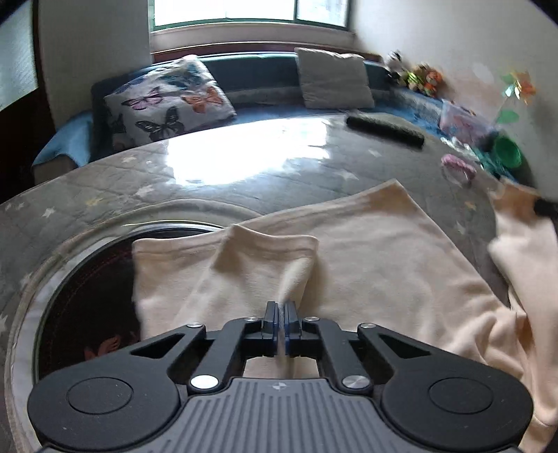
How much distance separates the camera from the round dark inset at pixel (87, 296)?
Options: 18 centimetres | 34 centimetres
18 centimetres
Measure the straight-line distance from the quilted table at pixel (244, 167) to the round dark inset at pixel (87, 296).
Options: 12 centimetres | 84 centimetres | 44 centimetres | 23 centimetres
23 centimetres
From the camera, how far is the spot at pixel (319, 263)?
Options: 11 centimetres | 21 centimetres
21 centimetres
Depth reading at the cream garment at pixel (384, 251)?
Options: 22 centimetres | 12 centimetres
22 centimetres
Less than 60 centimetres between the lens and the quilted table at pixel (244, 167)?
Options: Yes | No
Yes
